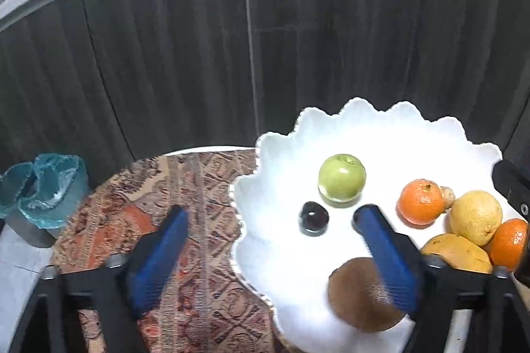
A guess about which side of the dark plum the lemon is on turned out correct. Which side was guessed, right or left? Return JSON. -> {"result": "right"}
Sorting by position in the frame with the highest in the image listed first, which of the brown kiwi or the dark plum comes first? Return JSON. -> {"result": "the dark plum"}
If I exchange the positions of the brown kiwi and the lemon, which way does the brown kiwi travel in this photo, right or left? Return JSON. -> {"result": "right"}
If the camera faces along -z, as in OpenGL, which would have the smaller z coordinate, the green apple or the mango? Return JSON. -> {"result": "the green apple"}
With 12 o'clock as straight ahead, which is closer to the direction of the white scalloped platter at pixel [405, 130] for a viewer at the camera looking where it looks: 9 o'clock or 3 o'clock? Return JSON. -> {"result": "3 o'clock"}
